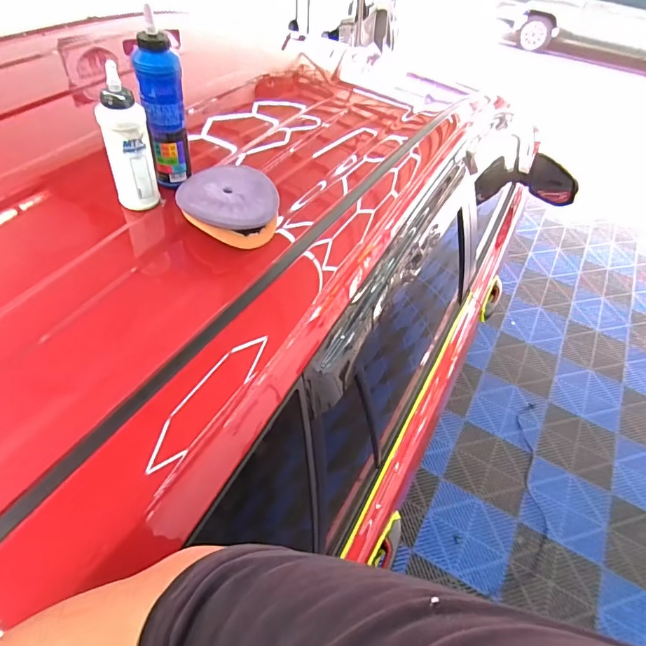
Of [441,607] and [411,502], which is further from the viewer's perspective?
[411,502]

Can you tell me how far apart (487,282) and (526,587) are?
1449 mm

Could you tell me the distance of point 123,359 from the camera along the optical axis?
54.5cm

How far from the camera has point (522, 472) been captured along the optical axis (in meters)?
2.37

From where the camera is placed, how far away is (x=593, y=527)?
222.9cm

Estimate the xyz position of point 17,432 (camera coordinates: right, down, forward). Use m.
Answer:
(-0.320, 0.115, 0.457)

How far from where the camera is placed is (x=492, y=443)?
2470 mm

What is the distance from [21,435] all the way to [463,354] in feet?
4.00

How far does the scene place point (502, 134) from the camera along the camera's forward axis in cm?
185.3

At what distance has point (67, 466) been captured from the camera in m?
0.44

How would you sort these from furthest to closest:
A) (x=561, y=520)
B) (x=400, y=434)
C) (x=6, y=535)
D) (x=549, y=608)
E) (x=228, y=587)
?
(x=561, y=520) → (x=549, y=608) → (x=400, y=434) → (x=6, y=535) → (x=228, y=587)

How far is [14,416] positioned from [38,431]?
0.100 ft

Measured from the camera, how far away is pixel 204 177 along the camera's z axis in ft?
2.20

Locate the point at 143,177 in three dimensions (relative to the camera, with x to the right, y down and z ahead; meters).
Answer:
(-0.265, -0.215, 0.647)

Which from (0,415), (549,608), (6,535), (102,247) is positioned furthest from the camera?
(549,608)

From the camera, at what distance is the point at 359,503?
0.89 metres

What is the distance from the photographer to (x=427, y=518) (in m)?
2.14

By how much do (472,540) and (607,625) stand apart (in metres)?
0.62

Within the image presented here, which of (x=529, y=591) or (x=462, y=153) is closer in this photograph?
(x=462, y=153)

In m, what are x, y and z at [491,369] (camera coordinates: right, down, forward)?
(1.066, 0.295, 2.764)

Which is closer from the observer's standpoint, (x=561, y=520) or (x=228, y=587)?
(x=228, y=587)

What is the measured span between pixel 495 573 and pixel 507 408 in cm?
93.2

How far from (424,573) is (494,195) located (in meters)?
1.78
